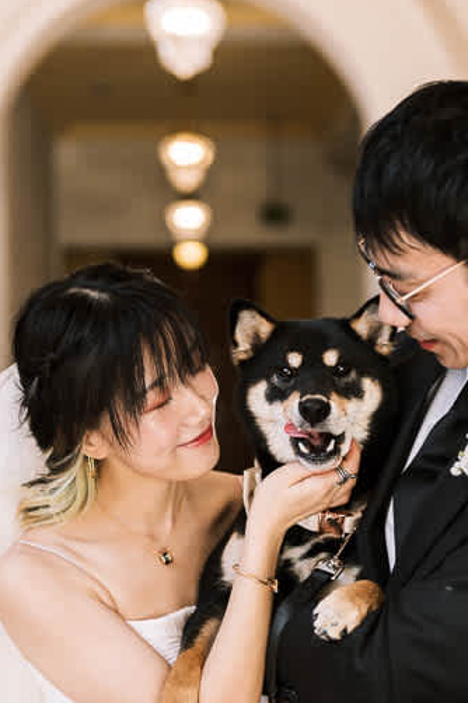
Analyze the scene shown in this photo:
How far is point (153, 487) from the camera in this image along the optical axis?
6.79 ft

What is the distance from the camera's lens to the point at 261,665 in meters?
1.73

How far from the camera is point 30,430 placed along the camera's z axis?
2085 millimetres

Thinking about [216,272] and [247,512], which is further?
[216,272]

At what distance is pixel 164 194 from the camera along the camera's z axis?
19.6m

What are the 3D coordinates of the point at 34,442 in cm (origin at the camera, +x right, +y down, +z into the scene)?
(-31, 14, 218)

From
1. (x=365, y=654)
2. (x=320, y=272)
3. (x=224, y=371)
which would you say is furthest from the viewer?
(x=320, y=272)

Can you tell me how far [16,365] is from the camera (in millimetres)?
2092

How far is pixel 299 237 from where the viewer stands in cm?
1904

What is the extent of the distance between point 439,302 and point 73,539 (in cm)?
71

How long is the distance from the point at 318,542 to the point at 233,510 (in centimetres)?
25

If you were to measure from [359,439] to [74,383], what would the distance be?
1.36ft

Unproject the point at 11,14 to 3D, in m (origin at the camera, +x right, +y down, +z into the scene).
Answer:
(-1.59, -2.41, 10.47)

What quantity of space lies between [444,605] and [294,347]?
0.78 m

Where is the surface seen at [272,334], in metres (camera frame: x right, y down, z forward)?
(0.06, -0.03, 2.34)

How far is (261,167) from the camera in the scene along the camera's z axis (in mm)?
19184

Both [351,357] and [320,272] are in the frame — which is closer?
[351,357]

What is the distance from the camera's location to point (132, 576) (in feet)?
6.63

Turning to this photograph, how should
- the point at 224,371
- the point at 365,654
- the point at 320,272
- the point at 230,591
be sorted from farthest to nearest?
the point at 320,272 > the point at 224,371 > the point at 230,591 > the point at 365,654

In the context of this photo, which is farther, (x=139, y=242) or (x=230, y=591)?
(x=139, y=242)

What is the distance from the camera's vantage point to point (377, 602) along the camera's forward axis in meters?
1.72

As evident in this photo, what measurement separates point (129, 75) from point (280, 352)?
13679 millimetres

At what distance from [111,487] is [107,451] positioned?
85 mm
